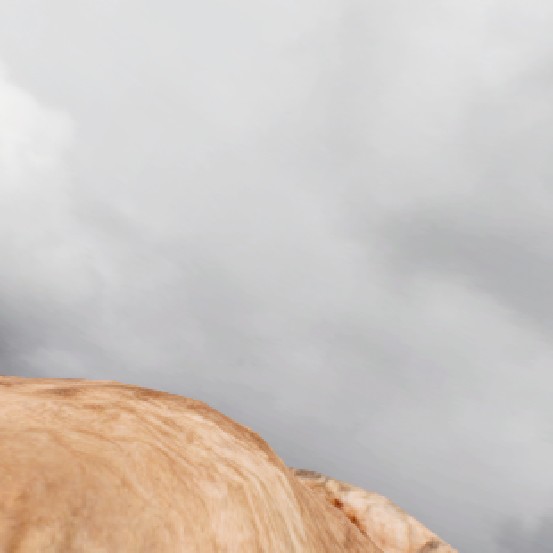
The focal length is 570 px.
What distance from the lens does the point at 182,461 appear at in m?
4.47

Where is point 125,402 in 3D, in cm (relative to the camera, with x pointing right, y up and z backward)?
(-137, -117, -499)

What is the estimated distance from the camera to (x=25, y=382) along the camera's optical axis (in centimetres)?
541

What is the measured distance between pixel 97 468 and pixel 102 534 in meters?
0.50

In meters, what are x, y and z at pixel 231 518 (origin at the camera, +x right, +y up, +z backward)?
(-0.38, -2.00, -4.36)

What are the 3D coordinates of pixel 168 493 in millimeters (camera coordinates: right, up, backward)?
(-826, -1672, -4083)

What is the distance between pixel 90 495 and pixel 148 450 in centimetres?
77

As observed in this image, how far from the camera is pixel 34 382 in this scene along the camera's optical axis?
5448 millimetres

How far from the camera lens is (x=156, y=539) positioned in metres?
3.72

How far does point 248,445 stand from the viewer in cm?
571

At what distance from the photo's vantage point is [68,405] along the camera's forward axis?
4496mm

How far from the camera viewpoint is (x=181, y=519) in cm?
398

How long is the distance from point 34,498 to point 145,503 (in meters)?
0.84

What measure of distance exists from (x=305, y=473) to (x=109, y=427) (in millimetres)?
31315

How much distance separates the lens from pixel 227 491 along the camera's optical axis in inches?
177

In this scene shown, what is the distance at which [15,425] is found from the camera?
3838 millimetres
